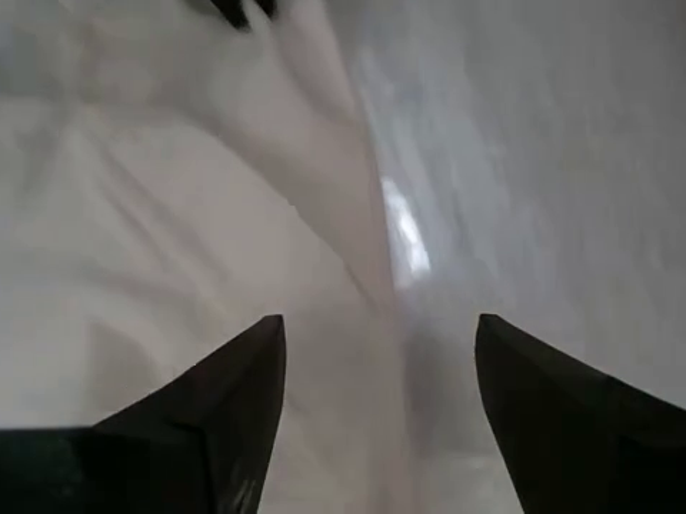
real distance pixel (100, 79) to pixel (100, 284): 2.9 in.
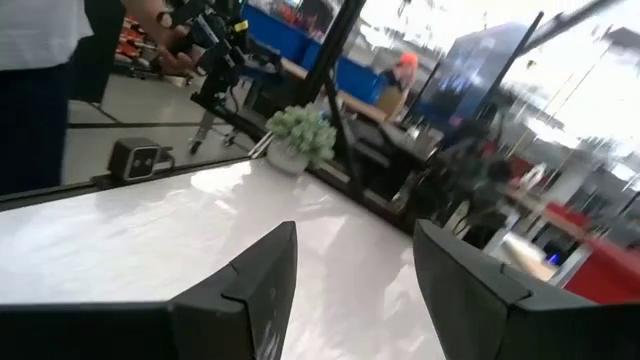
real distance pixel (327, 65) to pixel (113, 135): 71.4 in.
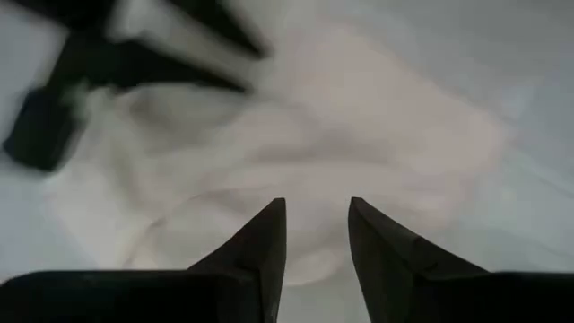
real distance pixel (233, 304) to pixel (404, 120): 6.2 in.
